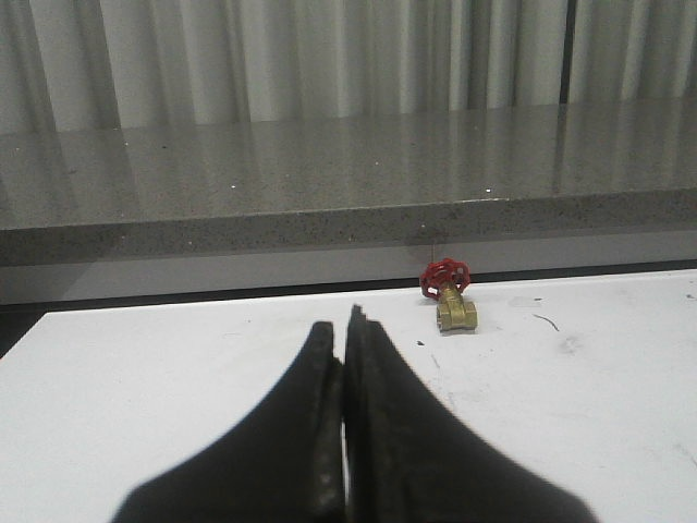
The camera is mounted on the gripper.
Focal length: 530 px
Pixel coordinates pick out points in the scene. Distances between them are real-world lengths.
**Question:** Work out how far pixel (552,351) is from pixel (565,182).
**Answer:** Just about 219 millimetres.

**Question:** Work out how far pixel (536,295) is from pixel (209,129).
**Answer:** Just about 793 millimetres.

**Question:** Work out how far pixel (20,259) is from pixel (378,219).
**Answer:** Just about 379 millimetres.

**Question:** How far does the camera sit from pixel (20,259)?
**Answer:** Pixel (20,259) sits about 566 millimetres away.

